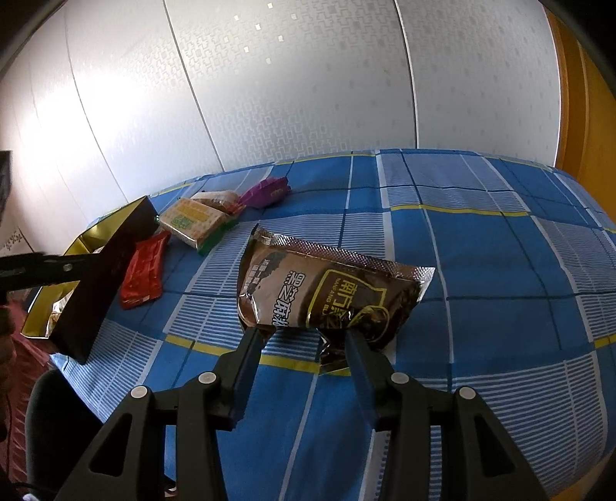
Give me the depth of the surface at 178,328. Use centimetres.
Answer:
16.9
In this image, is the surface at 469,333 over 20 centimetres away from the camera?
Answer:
no
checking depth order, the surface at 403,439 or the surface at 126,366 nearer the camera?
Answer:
surface at 403,439
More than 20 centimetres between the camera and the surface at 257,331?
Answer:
no
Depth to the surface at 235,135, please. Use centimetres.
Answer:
39.3
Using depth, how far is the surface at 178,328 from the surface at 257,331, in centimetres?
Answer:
10.2
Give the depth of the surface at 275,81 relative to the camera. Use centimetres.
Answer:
30.6
